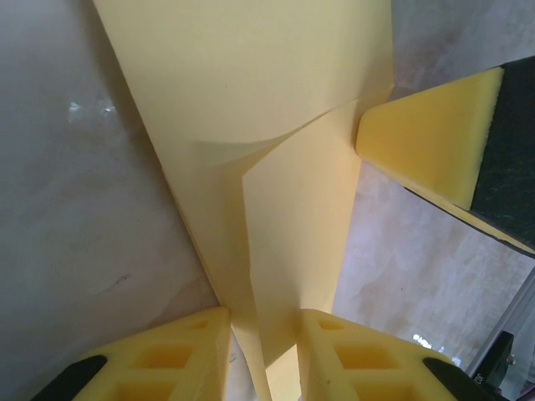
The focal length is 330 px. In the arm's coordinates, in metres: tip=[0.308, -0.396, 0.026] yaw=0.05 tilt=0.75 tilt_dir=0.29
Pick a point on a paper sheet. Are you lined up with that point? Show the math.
Paper sheet: at (232, 79)
Where the gripper would land if lowered straight down: (250, 313)
Gap right in the picture ~ -0.004 m
Gap up in the picture ~ 0.066 m
Picture right, in the arm's axes = (cos(yaw), sin(yaw)) = (cos(0.05), sin(0.05)) = (0.999, 0.050)
Picture up, in the arm's axes = (-sin(yaw), cos(yaw)) = (-0.050, 0.999)
Move = gap right * picture right + gap up * picture up = -0.004 * (0.999, 0.050) + 0.066 * (-0.050, 0.999) = (-0.007, 0.066) m
New position = tip + move = (0.308, -0.396) + (-0.007, 0.066) = (0.301, -0.330) m
Distance to move = sqrt((-0.007)**2 + 0.066**2) = 0.066 m
Lined up (within 0.02 m)? 0.066 >= 0.02, so no
